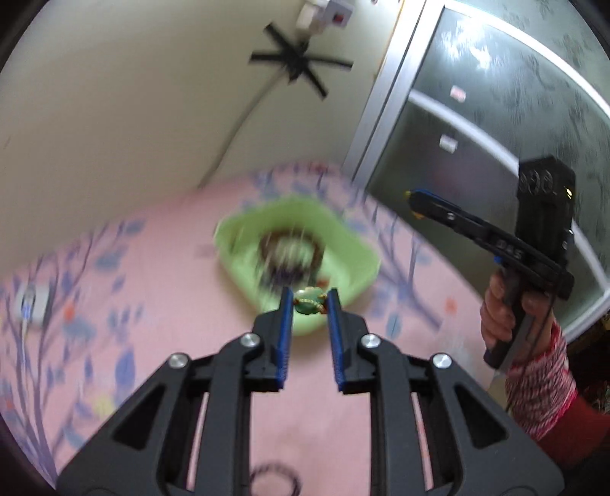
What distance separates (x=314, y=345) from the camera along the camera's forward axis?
0.869ft

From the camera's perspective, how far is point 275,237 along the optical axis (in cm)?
34.8

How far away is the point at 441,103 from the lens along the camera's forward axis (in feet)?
1.286

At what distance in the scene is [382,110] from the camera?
19.48 inches

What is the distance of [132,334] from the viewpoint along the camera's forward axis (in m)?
0.206

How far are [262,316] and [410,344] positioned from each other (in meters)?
0.281

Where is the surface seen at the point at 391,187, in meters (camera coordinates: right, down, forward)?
(0.225, -0.146, 0.588)

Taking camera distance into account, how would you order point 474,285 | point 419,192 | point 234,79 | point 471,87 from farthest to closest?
1. point 474,285
2. point 471,87
3. point 234,79
4. point 419,192

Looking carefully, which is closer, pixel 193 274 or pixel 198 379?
pixel 198 379

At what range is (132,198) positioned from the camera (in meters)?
0.301

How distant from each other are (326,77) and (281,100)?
0.111 metres

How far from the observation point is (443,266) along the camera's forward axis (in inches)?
16.92

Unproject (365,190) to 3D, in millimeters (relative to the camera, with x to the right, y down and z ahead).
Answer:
(164, -148, 645)

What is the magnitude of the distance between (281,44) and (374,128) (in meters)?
0.335

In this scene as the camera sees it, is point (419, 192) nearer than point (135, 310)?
Yes

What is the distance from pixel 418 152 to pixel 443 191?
11.1 cm

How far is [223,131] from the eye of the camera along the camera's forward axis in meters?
0.341

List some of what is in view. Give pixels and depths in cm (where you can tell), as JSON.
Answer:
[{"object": "green pendant", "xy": [310, 304], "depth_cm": 12.2}, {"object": "frosted glass door", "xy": [496, 115]}, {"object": "blurred green basket", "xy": [357, 281]}, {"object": "pink cloth", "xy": [153, 267], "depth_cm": 27.7}, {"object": "red-and-white sleeve", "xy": [538, 382]}]
